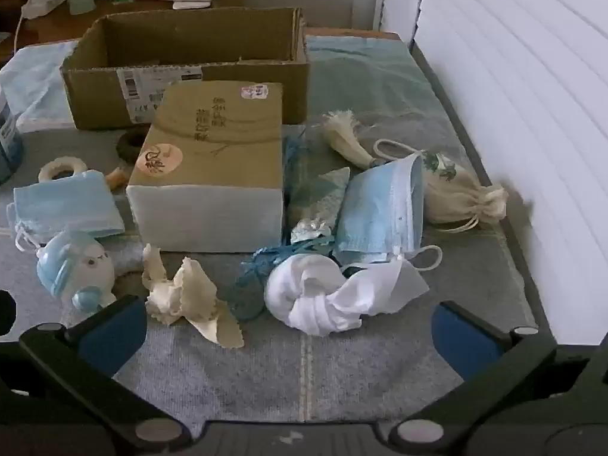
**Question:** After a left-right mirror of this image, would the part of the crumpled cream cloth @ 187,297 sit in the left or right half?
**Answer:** Right

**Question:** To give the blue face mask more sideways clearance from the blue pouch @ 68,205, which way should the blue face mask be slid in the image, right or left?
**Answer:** Right

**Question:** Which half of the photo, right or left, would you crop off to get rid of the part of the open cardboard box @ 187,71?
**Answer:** Left

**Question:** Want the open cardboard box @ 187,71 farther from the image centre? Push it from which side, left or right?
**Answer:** Right

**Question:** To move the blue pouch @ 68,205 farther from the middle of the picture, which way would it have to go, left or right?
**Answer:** Left

